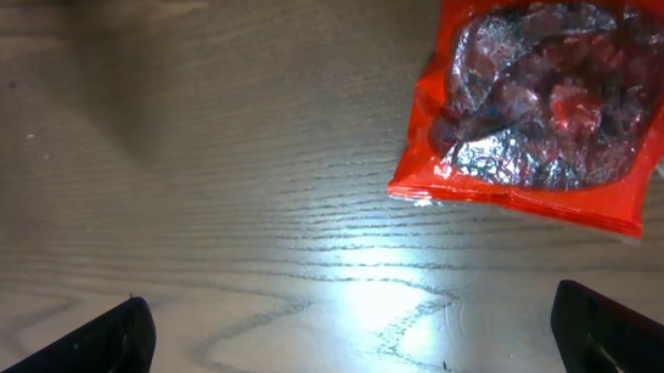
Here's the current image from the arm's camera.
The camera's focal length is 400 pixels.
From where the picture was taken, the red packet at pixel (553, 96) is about 148 millimetres away.
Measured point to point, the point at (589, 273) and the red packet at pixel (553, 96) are 99 millimetres apart.
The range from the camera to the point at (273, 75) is 213 millimetres.
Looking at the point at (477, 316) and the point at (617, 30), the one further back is the point at (477, 316).
